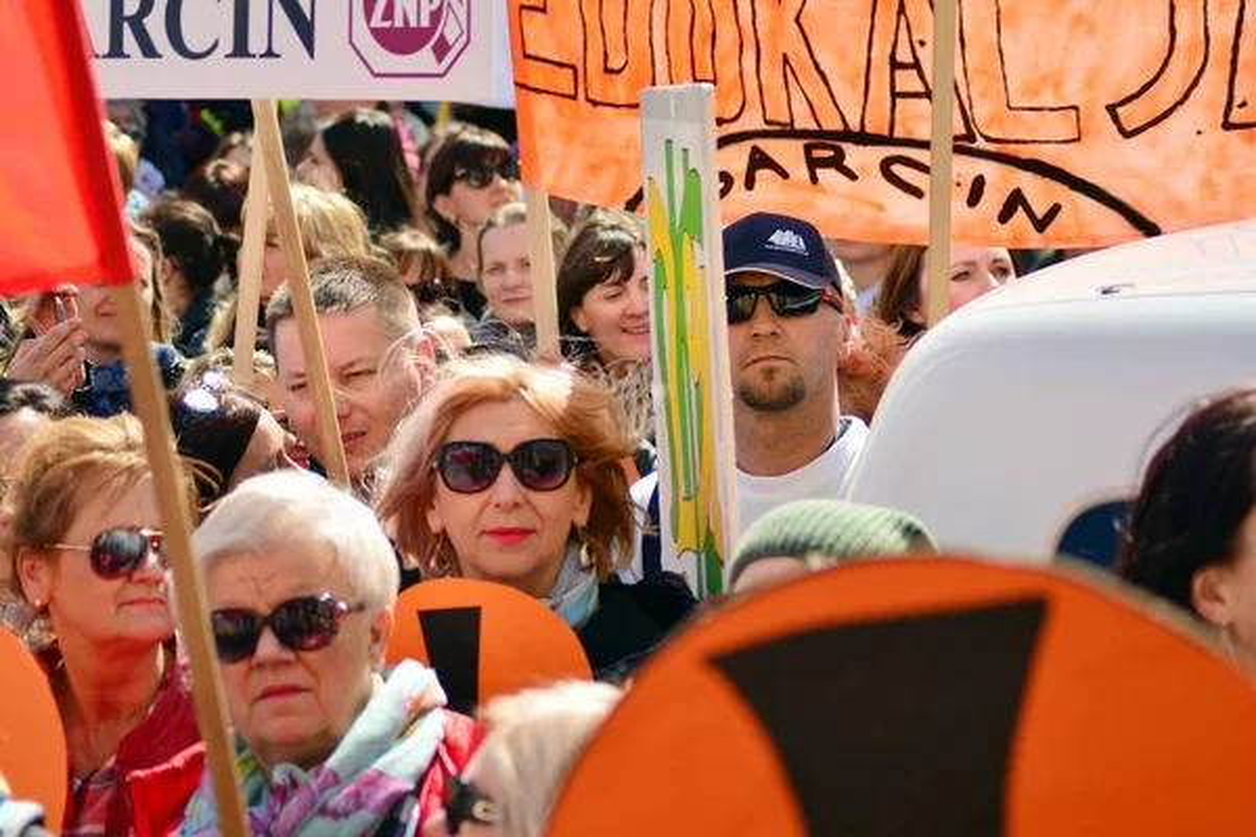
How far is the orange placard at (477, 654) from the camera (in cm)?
791.8
